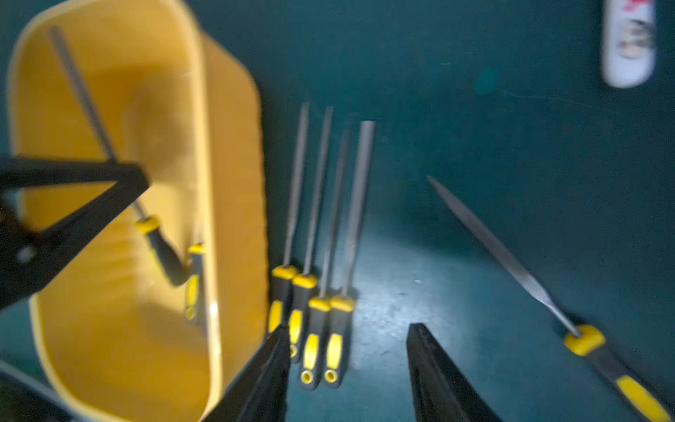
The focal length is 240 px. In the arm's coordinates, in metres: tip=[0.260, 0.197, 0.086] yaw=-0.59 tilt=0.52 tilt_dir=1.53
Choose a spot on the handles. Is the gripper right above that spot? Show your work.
Handles: at (313, 350)
Going straight down, the gripper lands at: (369, 283)
Gap right in the picture ~ -0.039 m
Gap up in the picture ~ -0.048 m
Picture right, in the arm's axes = (cos(yaw), sin(yaw)) = (cos(-0.59), sin(-0.59)) = (0.831, -0.556)
Picture up, in the arm's axes = (-sin(yaw), cos(yaw)) = (0.556, 0.831)
Move = gap right * picture right + gap up * picture up = -0.039 * (0.831, -0.556) + (-0.048) * (0.556, 0.831) = (-0.059, -0.018) m
Goal = tip + move = (0.260, 0.197) + (-0.059, -0.018) = (0.201, 0.179) m
Distance to move = sqrt((-0.059)**2 + (-0.018)**2) = 0.062 m
Lined up (within 0.02 m)? 0.062 >= 0.02, so no
